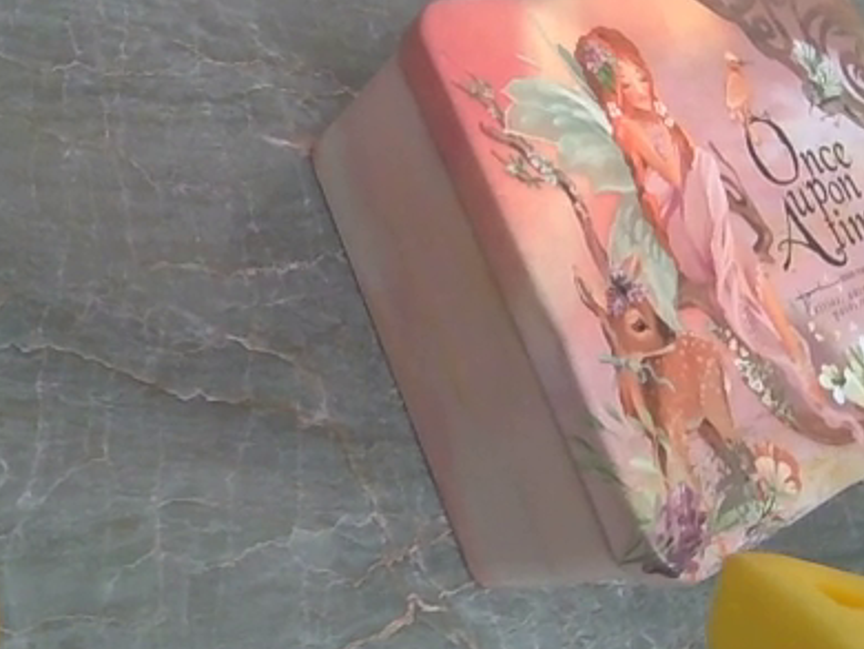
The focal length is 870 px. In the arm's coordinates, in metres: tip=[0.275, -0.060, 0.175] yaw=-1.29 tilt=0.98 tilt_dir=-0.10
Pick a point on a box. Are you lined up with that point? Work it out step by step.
Box: at (683, 262)
Spot straight below the gripper: (54, 640)
Error right in the picture ≈ 0.157 m
Error up in the picture ≈ 0.104 m
Picture right, in the arm's axes = (cos(yaw), sin(yaw)) = (cos(-1.29), sin(-1.29)) = (0.277, -0.961)
Picture up, in the arm's axes = (-sin(yaw), cos(yaw)) = (0.961, 0.277)
Move = error right × picture right + error up × picture up = 0.157 × (0.277, -0.961) + 0.104 × (0.961, 0.277) = (0.143, -0.122) m
Goal = tip + move = (0.275, -0.060) + (0.143, -0.122) = (0.418, -0.182) m
Distance to move = √(0.143² + (-0.122)²) = 0.188 m
Lined up (within 0.02 m)? 0.188 ≥ 0.02, so no
